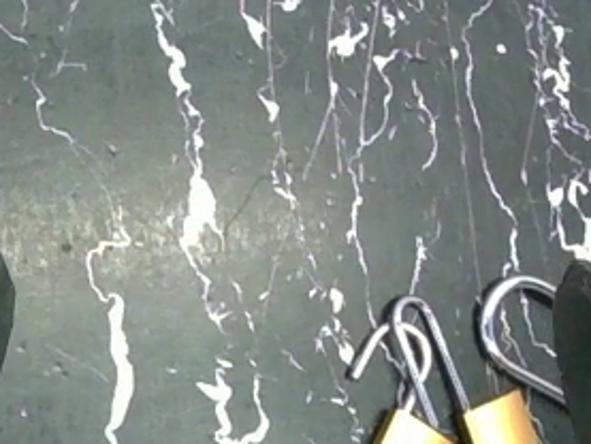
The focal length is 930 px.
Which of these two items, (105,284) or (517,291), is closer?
(105,284)

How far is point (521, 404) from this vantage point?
1.307 feet

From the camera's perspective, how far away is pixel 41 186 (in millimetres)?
341

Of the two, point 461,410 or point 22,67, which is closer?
point 22,67

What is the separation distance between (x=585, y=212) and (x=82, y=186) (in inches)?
9.34

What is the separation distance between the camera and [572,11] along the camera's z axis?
0.452 meters

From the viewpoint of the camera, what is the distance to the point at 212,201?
0.366 metres

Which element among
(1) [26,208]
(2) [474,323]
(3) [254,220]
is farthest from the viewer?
(2) [474,323]

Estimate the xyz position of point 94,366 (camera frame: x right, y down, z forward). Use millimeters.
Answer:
(-73, 52, 341)

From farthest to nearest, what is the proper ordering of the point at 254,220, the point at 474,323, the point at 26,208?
the point at 474,323 → the point at 254,220 → the point at 26,208

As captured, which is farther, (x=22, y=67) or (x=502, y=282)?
(x=502, y=282)

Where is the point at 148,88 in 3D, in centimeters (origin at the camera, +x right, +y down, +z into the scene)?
(-5.8, -5.3, 36.1)

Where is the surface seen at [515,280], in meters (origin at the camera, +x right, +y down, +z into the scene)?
(0.097, 0.025, 0.412)

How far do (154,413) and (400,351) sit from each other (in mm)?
102

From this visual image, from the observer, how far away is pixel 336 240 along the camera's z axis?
386 mm

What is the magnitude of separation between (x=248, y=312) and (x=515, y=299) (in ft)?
0.419

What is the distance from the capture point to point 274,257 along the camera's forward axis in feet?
1.228

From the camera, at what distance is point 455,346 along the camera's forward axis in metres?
0.403

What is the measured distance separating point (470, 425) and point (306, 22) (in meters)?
0.183

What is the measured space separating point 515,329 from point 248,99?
0.158 m

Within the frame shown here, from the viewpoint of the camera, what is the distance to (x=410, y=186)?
0.403 m

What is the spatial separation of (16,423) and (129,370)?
44 millimetres

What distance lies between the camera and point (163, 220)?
0.358 m
